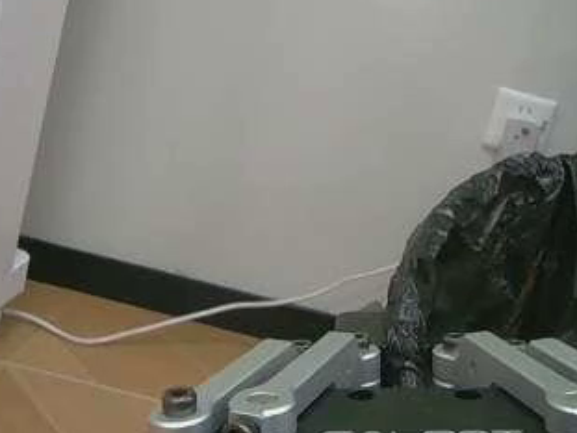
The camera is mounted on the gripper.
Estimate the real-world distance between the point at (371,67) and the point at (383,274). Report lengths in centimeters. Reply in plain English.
The 3D distance between the point at (371,67) and the point at (383,274) comes to 28.5 cm.

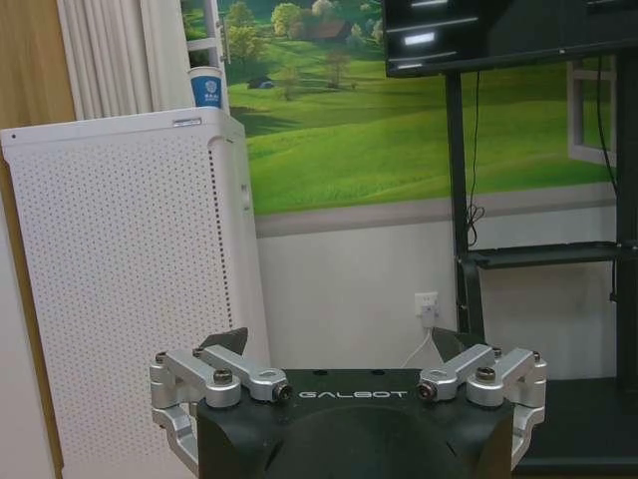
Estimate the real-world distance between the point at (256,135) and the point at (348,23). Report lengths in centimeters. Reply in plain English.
The 3D distance between the point at (256,135) and the point at (348,23) comes to 48.2 cm.

